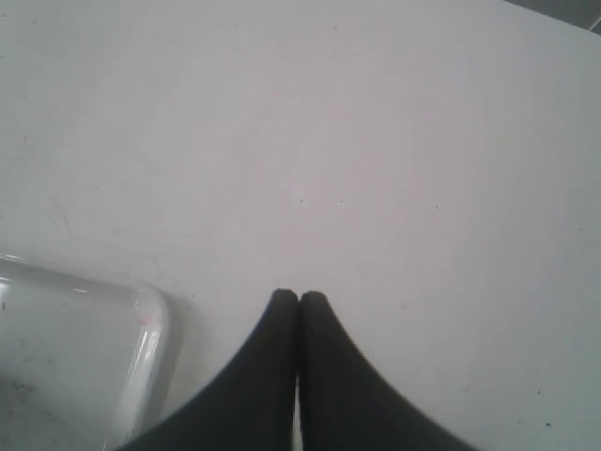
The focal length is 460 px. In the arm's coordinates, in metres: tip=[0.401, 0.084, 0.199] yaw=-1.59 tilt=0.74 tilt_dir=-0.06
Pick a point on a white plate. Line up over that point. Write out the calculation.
White plate: pixel (82, 345)
Going straight down, the gripper lands at: (279, 365)
Offset right in the image: about -0.125 m
Offset up in the image: about 0.011 m
Image right, in the arm's axes = (cos(yaw), sin(yaw)) = (cos(-1.59), sin(-1.59)) = (-0.019, -1.000)
Image up, in the arm's axes = (-sin(yaw), cos(yaw)) = (1.000, -0.019)
Move = offset right * image right + offset up * image up = -0.125 * (-0.019, -1.000) + 0.011 * (1.000, -0.019) = (0.013, 0.125) m
Target = tip + move = (0.401, 0.084) + (0.013, 0.125) = (0.414, 0.209) m
Distance to move = sqrt(0.013^2 + 0.125^2) = 0.126 m
Lined up before the move (within 0.02 m)? 0.126 >= 0.02, so no
